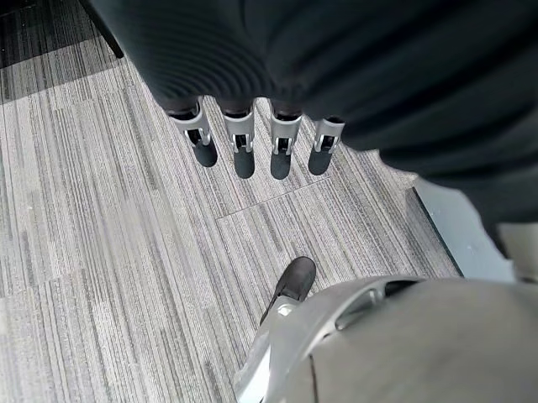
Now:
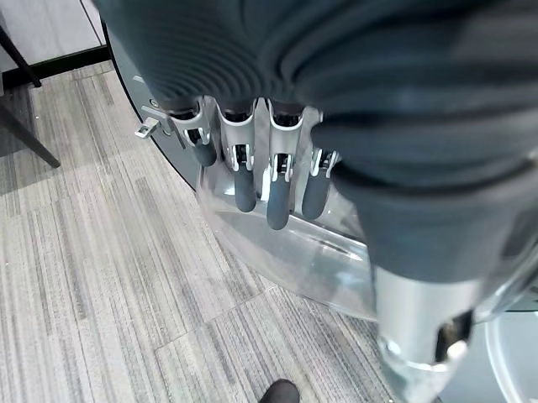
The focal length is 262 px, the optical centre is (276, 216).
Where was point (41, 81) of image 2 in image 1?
out of view
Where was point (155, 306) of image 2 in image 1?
[215, 186]
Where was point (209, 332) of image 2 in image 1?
[261, 211]
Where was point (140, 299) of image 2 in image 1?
[202, 179]
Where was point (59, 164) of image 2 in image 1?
[123, 55]
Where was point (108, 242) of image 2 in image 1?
[172, 129]
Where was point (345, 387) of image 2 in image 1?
[378, 265]
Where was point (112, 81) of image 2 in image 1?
out of view
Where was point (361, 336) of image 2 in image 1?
[398, 228]
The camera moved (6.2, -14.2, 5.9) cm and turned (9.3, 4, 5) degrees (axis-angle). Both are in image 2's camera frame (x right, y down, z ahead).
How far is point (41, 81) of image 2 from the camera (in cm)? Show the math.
In image 1: out of view, so can't triangulate
Estimated depth ≈ 81.9 cm
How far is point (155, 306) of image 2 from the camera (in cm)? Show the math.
In image 1: (215, 186)
Lens distortion: small
Without the rotation = (215, 186) rotated by (-9.3, -4, -5) degrees = (195, 235)
Disparity in y = 235 − 306 = -71 px
Pixels from centre = 235 − 216 = 19 px
Depth = (focal length × move down − pixels from centre × move ahead) / disparity = (262 × (-14.2) − 19 × 5.9) / (-71) = (-3720.4 − 112.1) / (-71) = -3832.5 / (-71) = 54.0 cm
